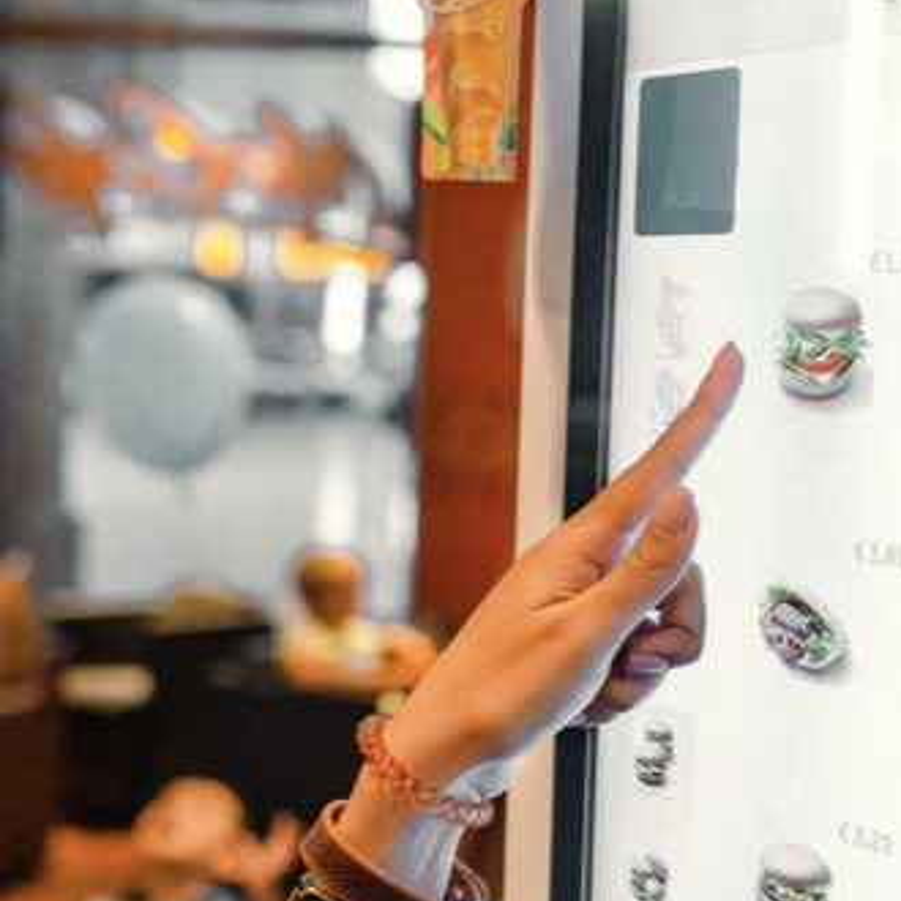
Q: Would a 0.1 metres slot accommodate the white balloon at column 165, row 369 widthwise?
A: no
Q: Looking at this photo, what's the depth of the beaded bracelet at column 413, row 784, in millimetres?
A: about 988 millimetres
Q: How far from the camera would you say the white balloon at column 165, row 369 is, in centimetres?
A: about 485.8 centimetres
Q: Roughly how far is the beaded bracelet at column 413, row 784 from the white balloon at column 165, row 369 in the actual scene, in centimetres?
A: about 393.2 centimetres
